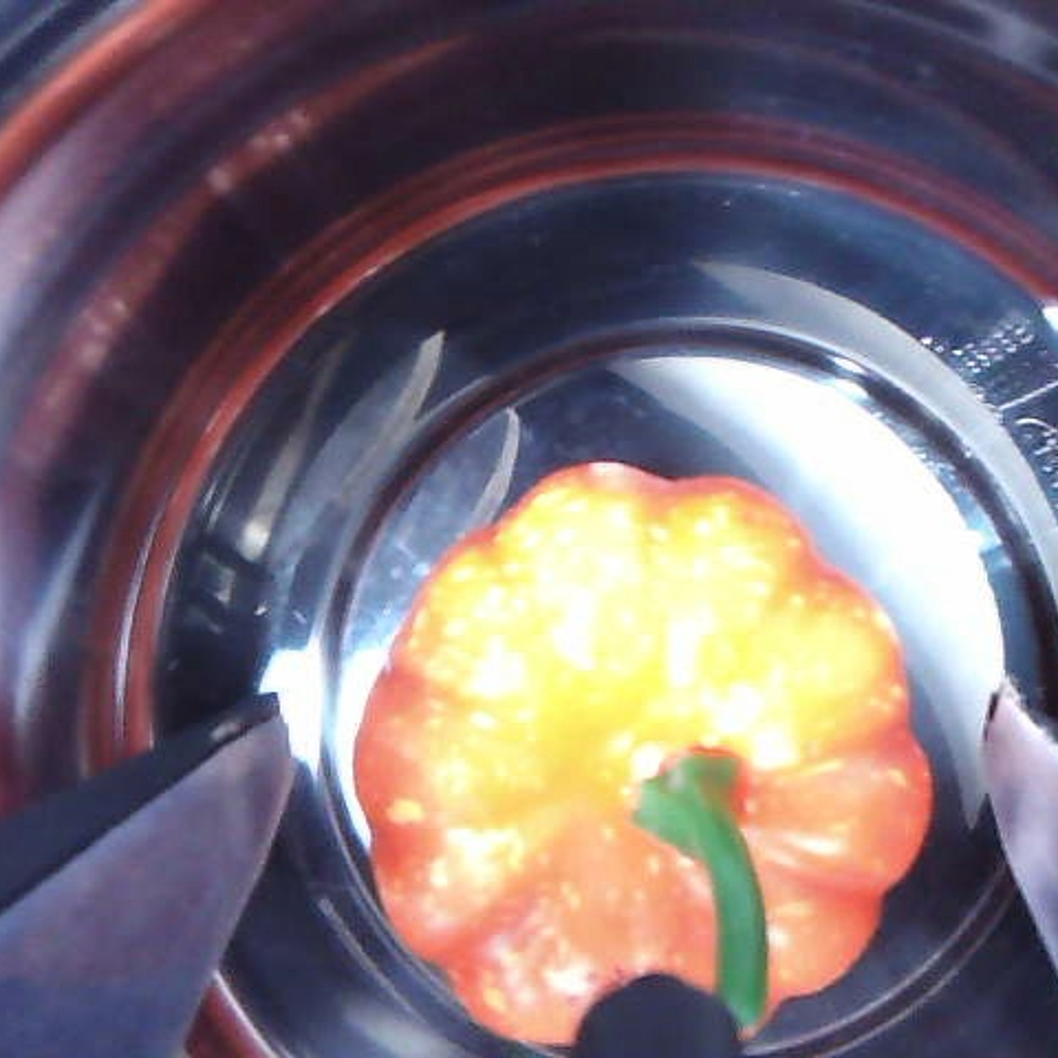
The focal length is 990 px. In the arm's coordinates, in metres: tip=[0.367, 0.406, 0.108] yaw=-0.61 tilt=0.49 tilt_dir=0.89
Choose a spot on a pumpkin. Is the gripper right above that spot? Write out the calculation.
Pumpkin: pixel (646, 847)
Where the gripper would land: (640, 717)
Gap right in the picture ~ 0.000 m
Gap up in the picture ~ -0.014 m
Picture right, in the arm's axes = (cos(yaw), sin(yaw)) = (cos(-0.61), sin(-0.61)) = (0.820, -0.573)
Picture up, in the arm's axes = (-sin(yaw), cos(yaw)) = (0.573, 0.820)
Move = gap right * picture right + gap up * picture up = 0.000 * (0.820, -0.573) + (-0.014) * (0.573, 0.820) = (-0.008, -0.011) m
Goal = tip + move = (0.367, 0.406) + (-0.008, -0.011) = (0.359, 0.395) m
Length of the move = sqrt((-0.008)**2 + (-0.011)**2) = 0.014 m
Lined up (within 0.02 m)? 0.014 < 0.02, so yes
